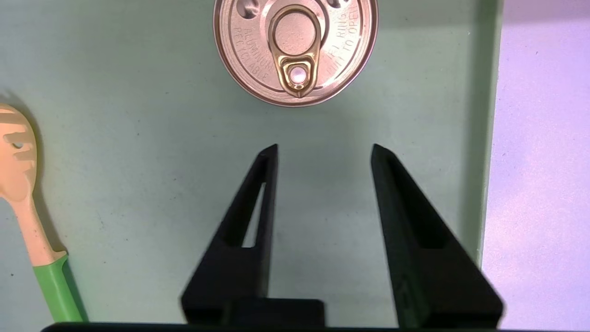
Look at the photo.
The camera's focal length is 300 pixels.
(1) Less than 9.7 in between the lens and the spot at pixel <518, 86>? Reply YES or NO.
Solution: YES
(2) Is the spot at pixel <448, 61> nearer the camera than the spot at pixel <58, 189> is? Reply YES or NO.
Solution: YES
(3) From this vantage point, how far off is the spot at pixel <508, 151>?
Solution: Somewhere near 6.6 in.
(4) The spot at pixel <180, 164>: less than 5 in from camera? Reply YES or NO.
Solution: NO
